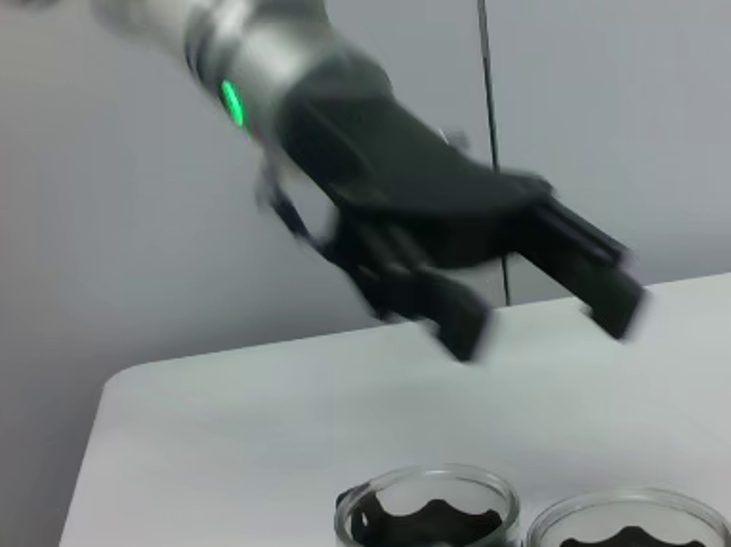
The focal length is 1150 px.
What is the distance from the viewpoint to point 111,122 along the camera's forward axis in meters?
0.776

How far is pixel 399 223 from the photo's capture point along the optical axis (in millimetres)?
438

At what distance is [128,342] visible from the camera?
825 millimetres

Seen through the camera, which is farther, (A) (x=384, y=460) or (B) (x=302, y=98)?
(A) (x=384, y=460)

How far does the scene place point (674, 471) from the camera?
1.869 feet

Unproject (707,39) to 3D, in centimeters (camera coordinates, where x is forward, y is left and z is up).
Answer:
(79.3, -23.5, 16.2)

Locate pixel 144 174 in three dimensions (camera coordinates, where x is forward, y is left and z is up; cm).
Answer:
(79.0, 15.1, 6.8)

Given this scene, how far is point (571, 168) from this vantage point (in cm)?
82.3

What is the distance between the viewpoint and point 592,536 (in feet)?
1.514

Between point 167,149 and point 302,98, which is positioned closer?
point 302,98

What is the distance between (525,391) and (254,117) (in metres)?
0.272

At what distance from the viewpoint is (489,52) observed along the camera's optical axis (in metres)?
0.793

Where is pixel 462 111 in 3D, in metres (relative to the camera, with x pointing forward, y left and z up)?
(0.803, -0.068, 0.113)

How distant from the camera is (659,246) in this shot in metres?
0.846

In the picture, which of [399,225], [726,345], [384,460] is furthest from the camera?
[726,345]

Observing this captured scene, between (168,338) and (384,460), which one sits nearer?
(384,460)

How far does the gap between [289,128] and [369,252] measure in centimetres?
6.7

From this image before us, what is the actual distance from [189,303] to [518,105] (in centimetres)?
27.1

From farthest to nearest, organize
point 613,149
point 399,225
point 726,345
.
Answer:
point 613,149 > point 726,345 > point 399,225

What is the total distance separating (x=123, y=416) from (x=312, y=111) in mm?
324

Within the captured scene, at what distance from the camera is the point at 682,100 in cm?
80.8

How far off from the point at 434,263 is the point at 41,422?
48.3cm

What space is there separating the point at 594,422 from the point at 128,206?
0.355 metres
